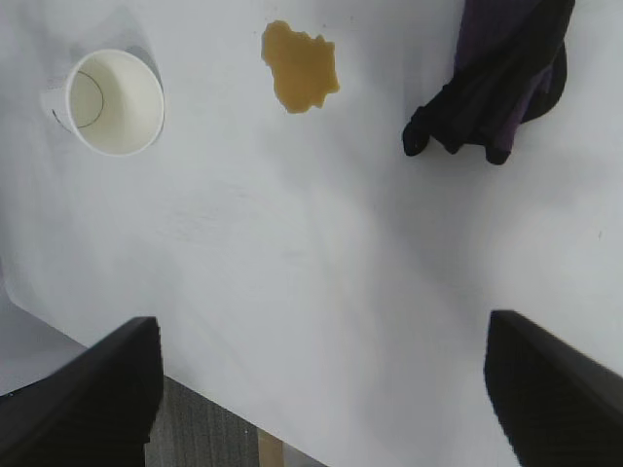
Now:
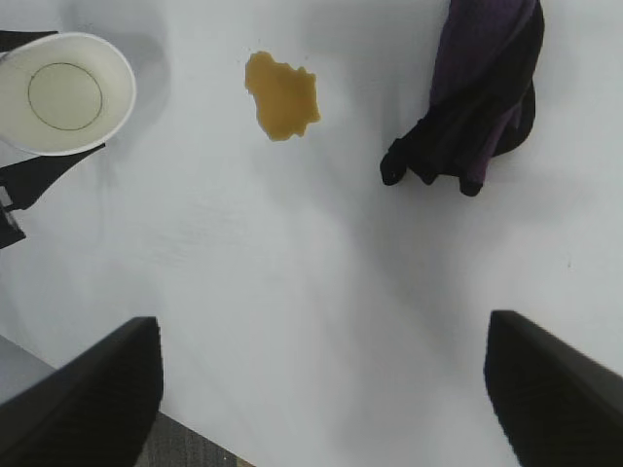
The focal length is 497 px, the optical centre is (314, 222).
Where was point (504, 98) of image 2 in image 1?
[534, 60]
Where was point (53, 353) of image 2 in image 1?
[77, 329]
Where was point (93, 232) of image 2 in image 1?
[113, 209]
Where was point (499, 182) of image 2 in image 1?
[527, 150]
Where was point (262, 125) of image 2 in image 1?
[279, 97]
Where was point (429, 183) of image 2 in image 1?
[454, 152]
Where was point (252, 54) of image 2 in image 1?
[268, 24]
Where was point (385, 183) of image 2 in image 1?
[407, 154]
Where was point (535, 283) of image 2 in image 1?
[564, 255]
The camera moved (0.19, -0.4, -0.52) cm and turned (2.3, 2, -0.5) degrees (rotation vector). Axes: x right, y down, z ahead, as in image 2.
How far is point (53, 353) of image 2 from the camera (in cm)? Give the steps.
In image 1: (77, 329)
Lens distortion: small
Without the rotation = (77, 329) rotated by (-2.3, -2, 0.5) degrees = (52, 350)
Disparity in y = 350 - 353 = -3 px, too small to triangulate
Depth ≈ 58.4 cm
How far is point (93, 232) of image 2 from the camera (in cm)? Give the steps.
In image 1: (113, 209)
Lens distortion: small
Without the rotation = (113, 209) rotated by (-2.3, -2, 0.5) degrees = (93, 227)
Disparity in y = 227 - 232 = -5 px, too small to triangulate
Depth ≈ 50.5 cm
